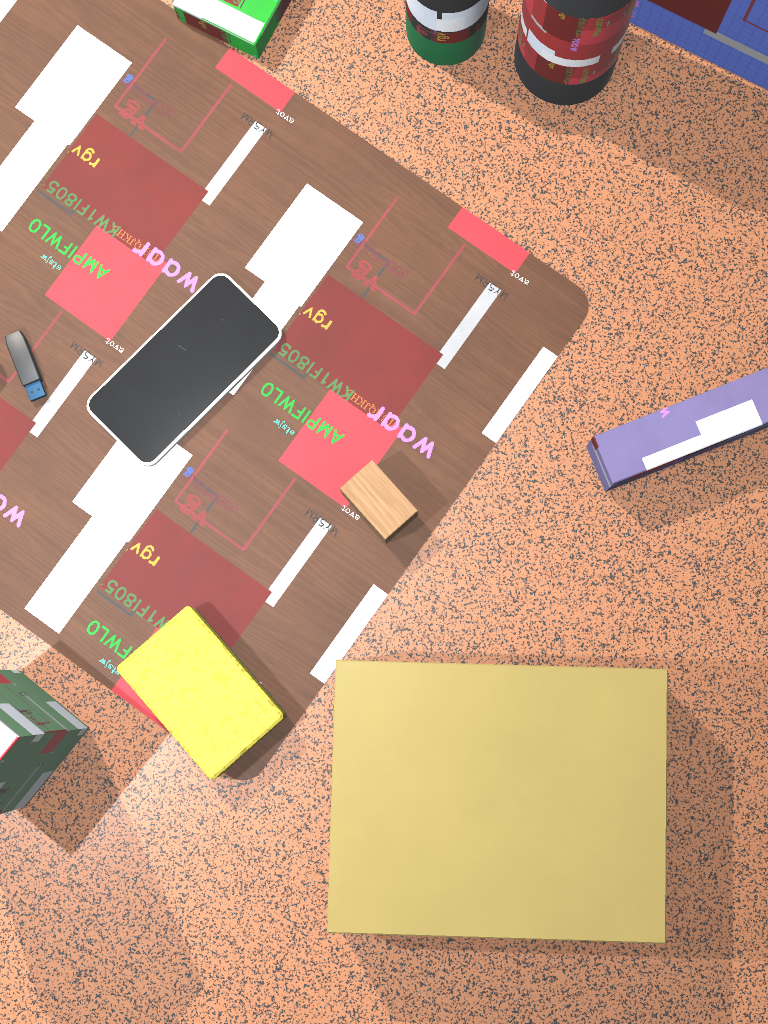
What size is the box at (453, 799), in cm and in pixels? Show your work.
True size ≈ 22.0 cm
Endpoints: (331, 795), (666, 806)
Size in the image = √((666 − 331)² + (806 − 795)²) = 335 px
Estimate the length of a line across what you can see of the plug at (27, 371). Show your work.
True size ≈ 5.2 cm
Endpoints: (13, 333), (38, 398)
Size in the image = √((38 − 13)² + (398 − 333)²) = 70 px
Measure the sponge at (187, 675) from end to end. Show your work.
True size ≈ 10.4 cm
Endpoints: (153, 636), (250, 748)
Size in the image = √((250 − 153)² + (748 − 636)²) = 148 px
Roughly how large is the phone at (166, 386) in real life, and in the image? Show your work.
True size ≈ 14.3 cm
Endpoints: (115, 438), (253, 300)
Size in the image = √((253 − 115)² + (438 − 300)²) = 195 px
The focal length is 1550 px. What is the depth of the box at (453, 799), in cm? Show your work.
Depth = focal length × true size ÷ size in the image = 1550 × 22.0 ÷ 335 = 101.8 cm
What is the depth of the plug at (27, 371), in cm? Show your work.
Depth = focal length × true size ÷ size in the image = 1550 × 5.2 ÷ 70 = 115.1 cm
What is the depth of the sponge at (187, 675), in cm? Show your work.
Depth = focal length × true size ÷ size in the image = 1550 × 10.4 ÷ 148 = 108.9 cm
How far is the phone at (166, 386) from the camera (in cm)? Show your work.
Depth = focal length × true size ÷ size in the image = 1550 × 14.3 ÷ 195 = 113.7 cm
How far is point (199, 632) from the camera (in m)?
1.080
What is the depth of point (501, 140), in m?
1.150
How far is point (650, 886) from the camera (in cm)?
100.9
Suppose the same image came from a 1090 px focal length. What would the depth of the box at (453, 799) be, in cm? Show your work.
Depth = focal length × true size ÷ size in the image = 1090 × 22.0 ÷ 335 = 71.6 cm
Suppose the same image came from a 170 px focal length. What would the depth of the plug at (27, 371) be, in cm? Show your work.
Depth = focal length × true size ÷ size in the image = 170 × 5.2 ÷ 70 = 12.6 cm
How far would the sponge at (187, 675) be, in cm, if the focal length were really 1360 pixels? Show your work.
Depth = focal length × true size ÷ size in the image = 1360 × 10.4 ÷ 148 = 95.6 cm
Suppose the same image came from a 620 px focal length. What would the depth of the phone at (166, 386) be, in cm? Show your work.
Depth = focal length × true size ÷ size in the image = 620 × 14.3 ÷ 195 = 45.5 cm
